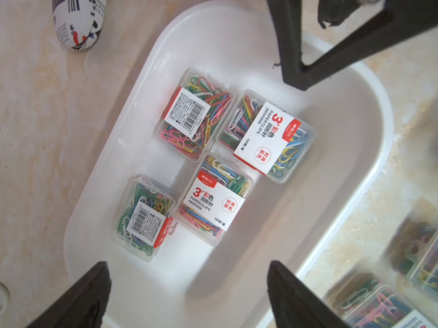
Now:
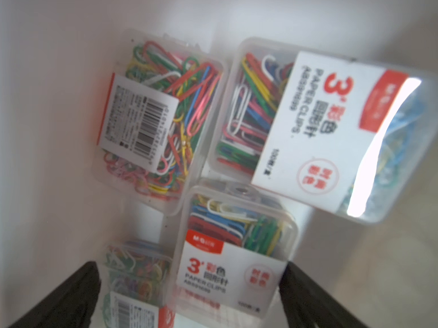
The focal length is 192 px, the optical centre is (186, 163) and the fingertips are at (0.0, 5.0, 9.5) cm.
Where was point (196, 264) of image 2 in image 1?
[198, 191]
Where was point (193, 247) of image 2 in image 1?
[200, 181]
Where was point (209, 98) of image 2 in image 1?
[223, 109]
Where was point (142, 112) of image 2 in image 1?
[191, 108]
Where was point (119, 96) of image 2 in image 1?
[181, 98]
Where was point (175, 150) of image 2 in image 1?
[202, 130]
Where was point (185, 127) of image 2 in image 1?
[210, 120]
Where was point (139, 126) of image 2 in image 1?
[188, 114]
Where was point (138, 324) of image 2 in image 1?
[148, 226]
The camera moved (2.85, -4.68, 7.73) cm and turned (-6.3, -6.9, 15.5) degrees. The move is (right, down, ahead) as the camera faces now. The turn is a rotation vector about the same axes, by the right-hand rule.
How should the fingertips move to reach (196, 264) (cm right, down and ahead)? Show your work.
Same point in image 1: (198, 191)
Lens distortion: small
With the camera's turn undone = (198, 191) rotated by (6.3, 6.9, -15.5) degrees = (225, 163)
Parallax in y = 163 - 264 = -101 px
Pixels from centre = 163 - 163 = 0 px
Depth = (focal length · move down - pixels from centre · move ahead) / parallax = (192 · (-4.68) - 0 · 7.73) / (-101) = (-898.56 - 0) / (-101) = -898.56 / (-101) = 8.9 cm
Right of the camera ≈ 0.4 cm
Down from the camera ≈ 4.4 cm
Offset = (right, down, depth) - fingertips = (0.4, 4.4, 8.9) - (0.0, 5.0, 9.5) = (0.4, -0.6, -0.6) cm
Between the fingers? yes
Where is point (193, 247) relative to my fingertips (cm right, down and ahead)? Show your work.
Same point in image 1: (200, 181)
Lens distortion: small
With the camera's turn undone = (200, 181) rotated by (6.3, 6.9, -15.5) degrees = (225, 153)
Parallax in y = 153 - 247 = -94 px
Pixels from centre = 153 - 163 = -10 px
Depth = (focal length · move down - pixels from centre · move ahead) / parallax = (192 · (-4.68) - (-10) · 7.73) / (-94) = (-898.56 - (-77.3)) / (-94) = -821.26 / (-94) = 8.7 cm
Right of the camera ≈ 0.3 cm
Down from the camera ≈ 3.6 cm
Offset = (right, down, depth) - fingertips = (0.3, 3.6, 8.7) - (0.0, 5.0, 9.5) = (0.3, -1.4, -0.8) cm
Between the fingers? maybe
